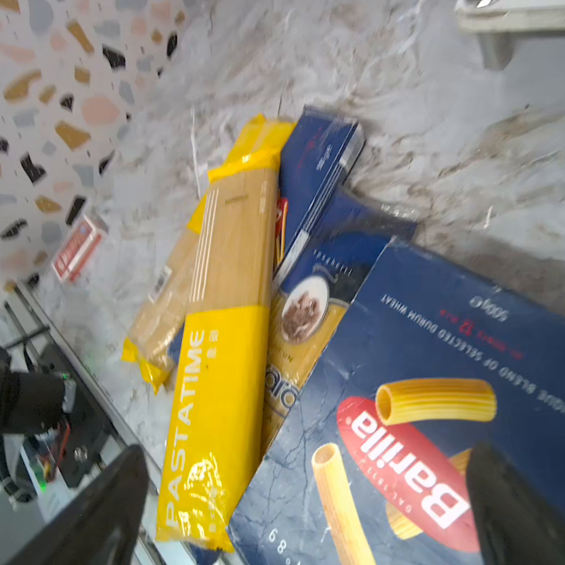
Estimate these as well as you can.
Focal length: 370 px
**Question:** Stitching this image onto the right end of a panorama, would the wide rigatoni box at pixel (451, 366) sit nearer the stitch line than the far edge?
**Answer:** no

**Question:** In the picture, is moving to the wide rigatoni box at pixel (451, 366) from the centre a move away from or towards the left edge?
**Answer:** away from

